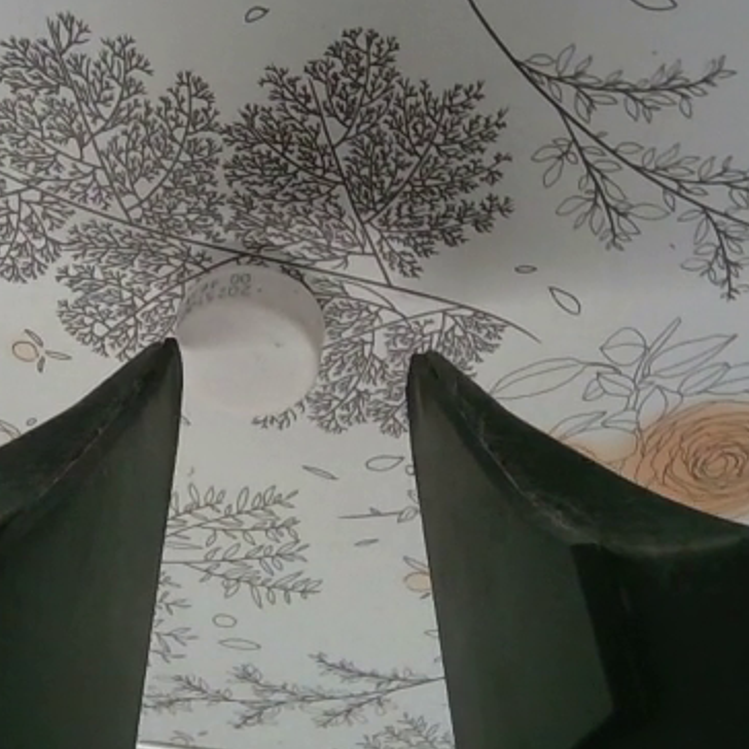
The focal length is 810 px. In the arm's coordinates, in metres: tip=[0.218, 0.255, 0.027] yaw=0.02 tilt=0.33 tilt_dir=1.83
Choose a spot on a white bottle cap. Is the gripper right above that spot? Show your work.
White bottle cap: at (247, 344)
Where the gripper would land: (292, 364)
Error right in the image: about -0.008 m
Error up in the image: about 0.005 m
Image right, in the arm's axes = (cos(yaw), sin(yaw)) = (cos(0.02), sin(0.02)) = (1.000, 0.020)
Image up, in the arm's axes = (-sin(yaw), cos(yaw)) = (-0.020, 1.000)
Move = error right * image right + error up * image up = -0.008 * (1.000, 0.020) + 0.005 * (-0.020, 1.000) = (-0.008, 0.005) m
Target = tip + move = (0.218, 0.255) + (-0.008, 0.005) = (0.210, 0.260) m
Length of the move = sqrt((-0.008)^2 + 0.005^2) = 0.009 m
Lined up (within 0.02 m)? 0.009 < 0.02, so yes
